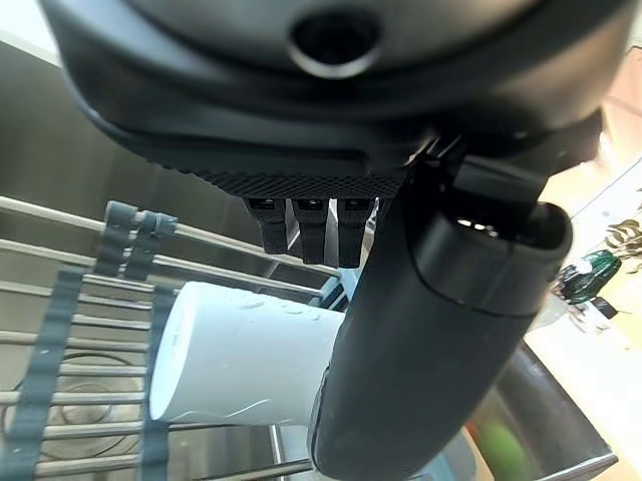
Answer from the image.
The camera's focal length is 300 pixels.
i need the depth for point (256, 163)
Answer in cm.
6.6
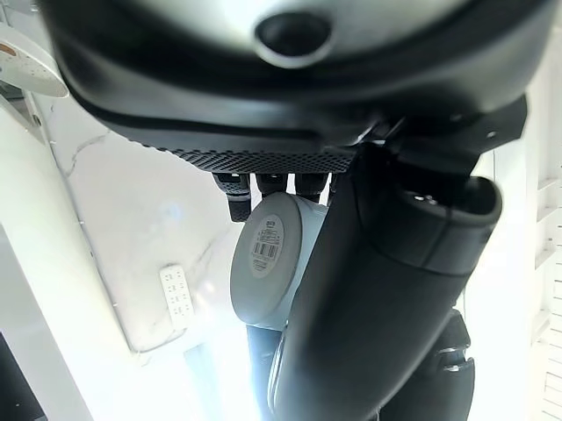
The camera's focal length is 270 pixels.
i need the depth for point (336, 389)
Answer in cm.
7.2
